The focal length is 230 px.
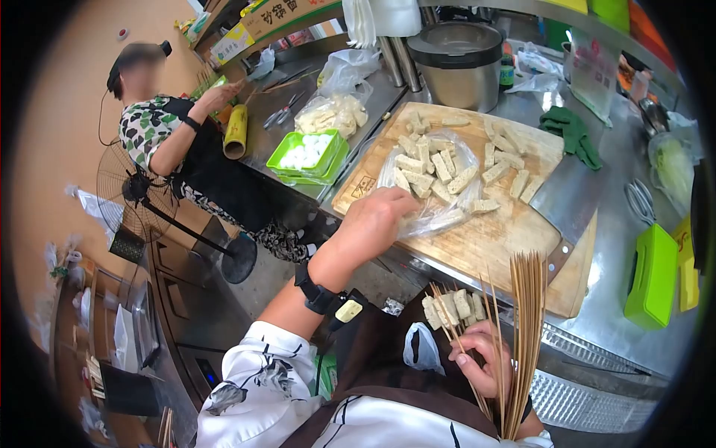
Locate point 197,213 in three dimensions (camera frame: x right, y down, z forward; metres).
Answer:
(-1.167, -0.021, 1.344)

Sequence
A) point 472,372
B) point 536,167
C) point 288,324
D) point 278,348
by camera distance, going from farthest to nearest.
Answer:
point 536,167, point 288,324, point 278,348, point 472,372

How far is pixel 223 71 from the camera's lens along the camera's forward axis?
124.0 cm

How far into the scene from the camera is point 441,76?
42.6cm

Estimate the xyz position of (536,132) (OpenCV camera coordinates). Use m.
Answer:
(0.359, -0.172, 0.341)

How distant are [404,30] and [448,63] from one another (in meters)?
0.147

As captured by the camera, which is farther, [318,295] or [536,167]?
[536,167]

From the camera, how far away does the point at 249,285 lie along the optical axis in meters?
1.549

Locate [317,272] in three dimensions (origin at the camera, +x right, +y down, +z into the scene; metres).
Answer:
(-0.054, 0.070, 0.281)

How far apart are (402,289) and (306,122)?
0.919m

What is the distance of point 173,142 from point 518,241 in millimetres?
823

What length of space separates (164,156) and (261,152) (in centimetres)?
35.4

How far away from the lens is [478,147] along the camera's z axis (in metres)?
0.393

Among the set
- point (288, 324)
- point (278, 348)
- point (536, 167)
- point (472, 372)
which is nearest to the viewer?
point (472, 372)

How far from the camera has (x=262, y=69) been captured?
1.229 metres

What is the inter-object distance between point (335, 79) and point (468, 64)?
1.444 feet

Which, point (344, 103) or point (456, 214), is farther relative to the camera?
point (344, 103)

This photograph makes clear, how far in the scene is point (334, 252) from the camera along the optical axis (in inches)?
11.07

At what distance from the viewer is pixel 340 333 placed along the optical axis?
605 mm

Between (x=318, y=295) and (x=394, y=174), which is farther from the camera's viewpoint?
(x=394, y=174)

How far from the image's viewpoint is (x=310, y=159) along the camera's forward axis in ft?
1.590

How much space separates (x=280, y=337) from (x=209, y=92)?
27.56 inches

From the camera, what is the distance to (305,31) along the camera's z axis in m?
1.857
